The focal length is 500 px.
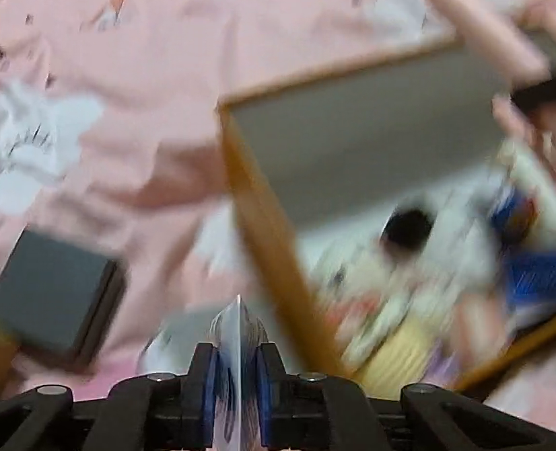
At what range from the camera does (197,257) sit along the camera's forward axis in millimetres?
377

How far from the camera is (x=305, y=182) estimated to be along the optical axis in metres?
0.416

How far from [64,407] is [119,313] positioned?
0.248 metres

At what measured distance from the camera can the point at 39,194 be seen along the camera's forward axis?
0.395m

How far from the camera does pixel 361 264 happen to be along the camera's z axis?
1.048 feet

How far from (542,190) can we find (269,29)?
0.979 ft

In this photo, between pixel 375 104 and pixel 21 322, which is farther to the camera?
pixel 375 104

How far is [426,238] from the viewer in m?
0.315

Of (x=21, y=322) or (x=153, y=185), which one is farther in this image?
(x=153, y=185)

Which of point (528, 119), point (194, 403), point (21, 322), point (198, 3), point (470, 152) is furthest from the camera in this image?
point (198, 3)

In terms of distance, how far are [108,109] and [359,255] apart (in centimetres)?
27.3

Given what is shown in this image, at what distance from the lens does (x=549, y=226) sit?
33.6 centimetres

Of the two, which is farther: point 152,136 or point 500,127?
point 500,127

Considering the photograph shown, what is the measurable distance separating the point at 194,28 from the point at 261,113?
198 mm

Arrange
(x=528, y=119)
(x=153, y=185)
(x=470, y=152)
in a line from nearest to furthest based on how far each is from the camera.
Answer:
(x=528, y=119)
(x=153, y=185)
(x=470, y=152)

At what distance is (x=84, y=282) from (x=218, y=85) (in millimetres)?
211

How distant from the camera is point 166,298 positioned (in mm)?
342

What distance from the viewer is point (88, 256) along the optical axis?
0.311 metres

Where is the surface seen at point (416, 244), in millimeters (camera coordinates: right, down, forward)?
(88, 12, 313)

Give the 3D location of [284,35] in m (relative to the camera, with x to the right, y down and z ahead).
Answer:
(0.008, -0.191, 0.482)

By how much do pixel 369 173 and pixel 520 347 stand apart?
217mm

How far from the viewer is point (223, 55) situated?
44.2cm

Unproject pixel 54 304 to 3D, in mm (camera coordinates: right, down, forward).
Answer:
(-140, 50, 294)
